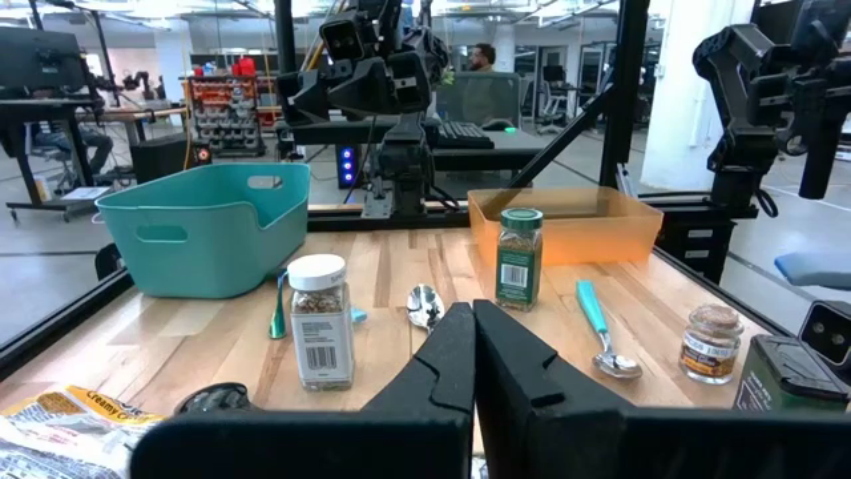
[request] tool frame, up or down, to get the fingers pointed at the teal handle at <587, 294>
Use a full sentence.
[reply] For pointing at the teal handle at <587, 294>, the required vertical shift in the gripper's frame is down.
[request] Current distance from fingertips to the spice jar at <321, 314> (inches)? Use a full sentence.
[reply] From the fingertips, the distance to the spice jar at <321, 314> comes to 9.7 inches.
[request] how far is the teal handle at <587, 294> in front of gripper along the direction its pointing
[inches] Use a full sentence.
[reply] The axial distance from the jaws to the teal handle at <587, 294> is 13.4 inches.
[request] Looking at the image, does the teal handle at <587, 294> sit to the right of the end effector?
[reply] Yes
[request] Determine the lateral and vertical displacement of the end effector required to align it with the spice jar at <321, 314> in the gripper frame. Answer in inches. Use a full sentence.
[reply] To center the spice jar at <321, 314> on the tool axis, the gripper moves 3.7 inches to the left and 4.4 inches down.
